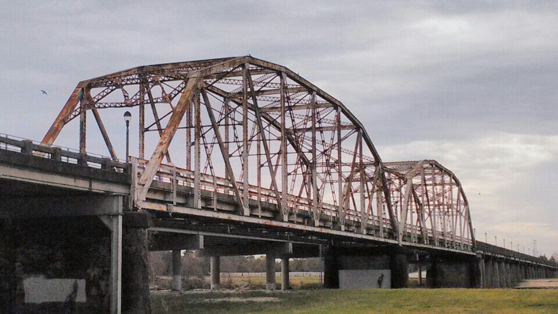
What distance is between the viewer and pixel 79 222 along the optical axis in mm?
33125

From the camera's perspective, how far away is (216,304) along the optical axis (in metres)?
41.2

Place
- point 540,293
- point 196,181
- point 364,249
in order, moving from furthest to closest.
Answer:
1. point 364,249
2. point 540,293
3. point 196,181

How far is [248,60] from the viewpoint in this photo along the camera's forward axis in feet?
152

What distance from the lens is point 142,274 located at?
31906 mm

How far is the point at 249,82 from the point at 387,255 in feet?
115

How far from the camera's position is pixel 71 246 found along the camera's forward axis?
3297 cm

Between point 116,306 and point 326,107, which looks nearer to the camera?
point 116,306

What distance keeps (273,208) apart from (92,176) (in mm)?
20349

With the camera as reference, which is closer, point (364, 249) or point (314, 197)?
point (314, 197)

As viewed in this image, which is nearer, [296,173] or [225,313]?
[225,313]

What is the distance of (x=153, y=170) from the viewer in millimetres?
34688

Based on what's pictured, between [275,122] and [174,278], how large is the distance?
1575 centimetres

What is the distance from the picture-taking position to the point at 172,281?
65438mm

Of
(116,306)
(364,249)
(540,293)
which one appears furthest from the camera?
(364,249)

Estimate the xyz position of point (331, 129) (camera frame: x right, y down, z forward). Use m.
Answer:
(4.57, -2.35, 65.94)

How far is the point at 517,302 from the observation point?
1612 inches

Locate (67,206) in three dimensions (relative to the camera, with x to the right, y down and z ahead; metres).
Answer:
(-9.19, 2.16, 33.00)

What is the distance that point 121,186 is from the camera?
109 ft

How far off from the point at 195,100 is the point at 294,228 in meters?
14.6

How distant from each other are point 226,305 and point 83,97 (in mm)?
14459

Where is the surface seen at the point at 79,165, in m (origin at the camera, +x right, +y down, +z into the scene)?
(-8.12, 0.34, 30.84)

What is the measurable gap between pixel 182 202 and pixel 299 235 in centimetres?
2856
